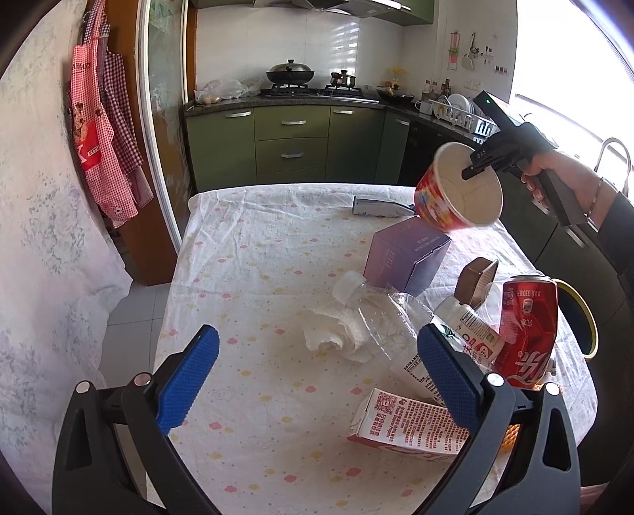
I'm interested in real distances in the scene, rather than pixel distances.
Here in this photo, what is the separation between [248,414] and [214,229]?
265 millimetres

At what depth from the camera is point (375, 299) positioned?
0.203 meters

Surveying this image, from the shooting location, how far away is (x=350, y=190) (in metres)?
0.408

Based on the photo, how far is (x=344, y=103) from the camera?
1267 millimetres

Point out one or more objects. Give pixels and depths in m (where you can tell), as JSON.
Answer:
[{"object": "milk carton", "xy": [404, 428], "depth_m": 0.126}, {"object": "crumpled tissue", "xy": [333, 333], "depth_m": 0.196}, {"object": "purple box", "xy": [404, 258], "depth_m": 0.208}, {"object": "red can", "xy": [527, 325]}, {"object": "brown small box", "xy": [476, 277], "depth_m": 0.221}, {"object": "clear plastic bottle", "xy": [377, 313]}]

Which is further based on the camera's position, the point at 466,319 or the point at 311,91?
the point at 311,91

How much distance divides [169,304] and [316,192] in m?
0.283

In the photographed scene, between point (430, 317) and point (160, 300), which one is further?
point (160, 300)

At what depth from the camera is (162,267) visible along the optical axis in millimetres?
1035

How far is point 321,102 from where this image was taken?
1.231 meters

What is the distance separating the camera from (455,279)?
0.298 metres

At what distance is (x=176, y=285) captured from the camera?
10.39 inches

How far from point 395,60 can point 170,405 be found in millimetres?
2418

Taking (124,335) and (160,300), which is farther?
(160,300)

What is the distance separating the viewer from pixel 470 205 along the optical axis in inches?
12.05

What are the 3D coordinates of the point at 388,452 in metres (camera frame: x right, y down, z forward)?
(0.061, 0.158, 0.149)

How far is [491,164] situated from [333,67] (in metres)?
1.836

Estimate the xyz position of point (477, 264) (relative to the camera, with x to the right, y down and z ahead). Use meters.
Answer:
(0.186, 0.004, 0.235)
